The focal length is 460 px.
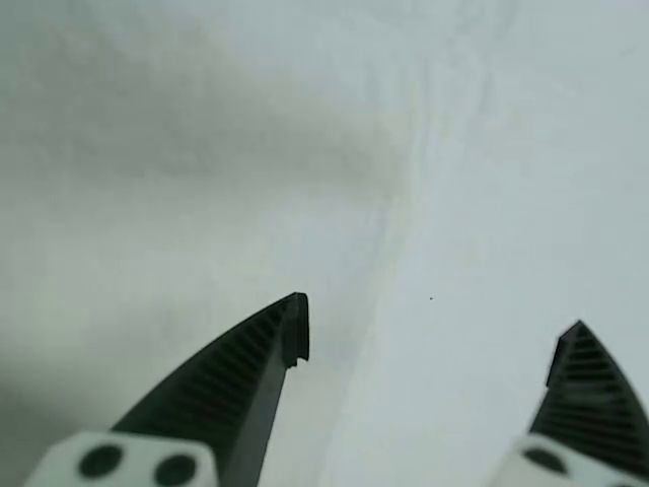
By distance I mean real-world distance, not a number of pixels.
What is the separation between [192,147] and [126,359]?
0.09m

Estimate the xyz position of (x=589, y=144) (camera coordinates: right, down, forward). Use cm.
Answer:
(9.9, -3.8, 17.7)

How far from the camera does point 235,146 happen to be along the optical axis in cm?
16.5

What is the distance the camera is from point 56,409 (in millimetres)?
181

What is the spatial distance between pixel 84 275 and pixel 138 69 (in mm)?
77

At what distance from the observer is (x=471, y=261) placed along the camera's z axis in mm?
183

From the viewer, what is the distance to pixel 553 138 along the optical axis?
0.575 feet

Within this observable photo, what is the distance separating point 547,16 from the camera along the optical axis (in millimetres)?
165

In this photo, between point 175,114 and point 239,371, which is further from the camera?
point 175,114

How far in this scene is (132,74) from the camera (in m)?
0.16

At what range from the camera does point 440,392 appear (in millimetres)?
195

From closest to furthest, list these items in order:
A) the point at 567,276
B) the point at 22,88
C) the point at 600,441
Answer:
the point at 600,441 < the point at 22,88 < the point at 567,276

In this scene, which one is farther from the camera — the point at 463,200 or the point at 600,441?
the point at 463,200

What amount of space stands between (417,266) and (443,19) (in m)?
0.09

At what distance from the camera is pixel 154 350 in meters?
0.18

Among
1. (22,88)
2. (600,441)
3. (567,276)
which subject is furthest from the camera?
(567,276)

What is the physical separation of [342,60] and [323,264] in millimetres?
75

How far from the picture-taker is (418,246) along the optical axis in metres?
0.18

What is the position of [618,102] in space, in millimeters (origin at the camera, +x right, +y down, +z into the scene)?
(108, -54, 174)

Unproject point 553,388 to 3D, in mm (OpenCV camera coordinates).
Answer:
(44, 29, 93)

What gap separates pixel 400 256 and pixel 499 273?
0.137 ft

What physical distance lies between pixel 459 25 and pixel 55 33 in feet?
0.45

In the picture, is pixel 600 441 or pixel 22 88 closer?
pixel 600 441
